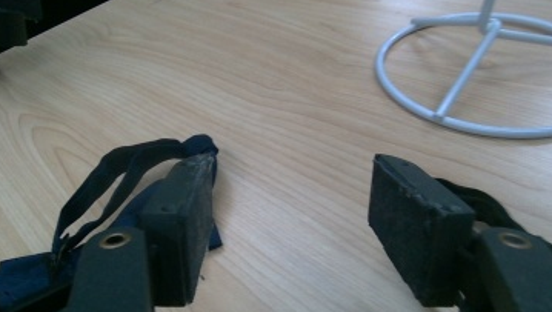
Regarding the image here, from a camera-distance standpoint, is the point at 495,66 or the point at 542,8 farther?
the point at 542,8

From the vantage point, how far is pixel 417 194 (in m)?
0.078

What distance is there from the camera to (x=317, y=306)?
134 millimetres

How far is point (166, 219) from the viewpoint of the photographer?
0.222 feet

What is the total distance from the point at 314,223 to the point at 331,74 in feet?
0.405

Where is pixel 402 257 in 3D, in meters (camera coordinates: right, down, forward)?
(0.031, 0.025, 0.083)

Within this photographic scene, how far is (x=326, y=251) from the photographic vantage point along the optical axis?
0.492 ft

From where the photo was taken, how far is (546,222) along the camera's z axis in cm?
14.7

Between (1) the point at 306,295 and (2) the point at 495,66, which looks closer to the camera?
(1) the point at 306,295

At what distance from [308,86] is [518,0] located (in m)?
0.194

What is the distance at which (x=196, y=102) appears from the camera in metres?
0.240

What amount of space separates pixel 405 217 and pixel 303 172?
0.102m

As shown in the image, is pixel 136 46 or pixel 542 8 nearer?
pixel 542 8

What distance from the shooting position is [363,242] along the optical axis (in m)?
0.151

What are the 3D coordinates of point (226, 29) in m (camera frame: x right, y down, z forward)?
(-0.046, -0.117, 0.311)

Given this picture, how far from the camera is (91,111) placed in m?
0.249

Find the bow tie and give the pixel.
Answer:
(131, 166)

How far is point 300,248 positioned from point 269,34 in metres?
0.206
